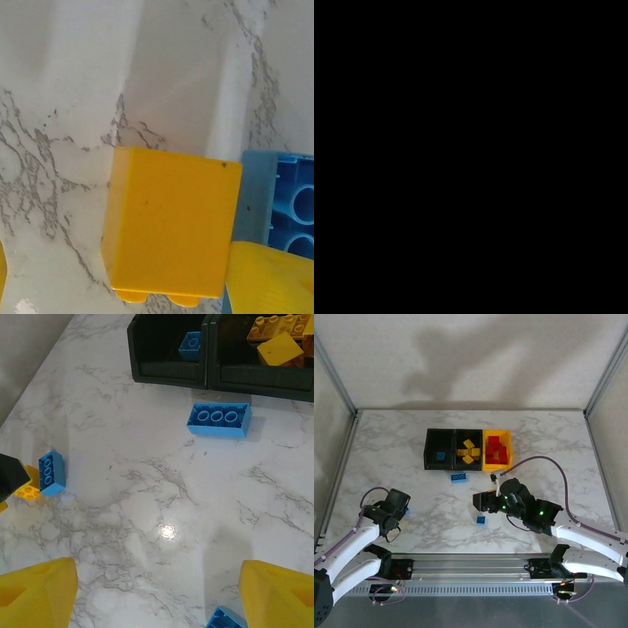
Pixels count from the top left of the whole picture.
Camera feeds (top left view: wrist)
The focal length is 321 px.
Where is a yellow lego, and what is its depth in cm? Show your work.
Location: (170, 219)
Endpoints: (158, 292), (179, 154)
Size in the image = √((179 − 158)² + (292 − 154)²) = 140 px
Real size ≈ 3.8 cm
Distance = focal length × real size / size in the image = 321 × 3.8 / 140 = 8.7 cm
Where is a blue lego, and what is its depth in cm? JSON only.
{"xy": [297, 208], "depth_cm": 10.7}
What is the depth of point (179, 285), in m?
0.09
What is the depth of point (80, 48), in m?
0.11
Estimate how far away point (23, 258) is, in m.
0.11
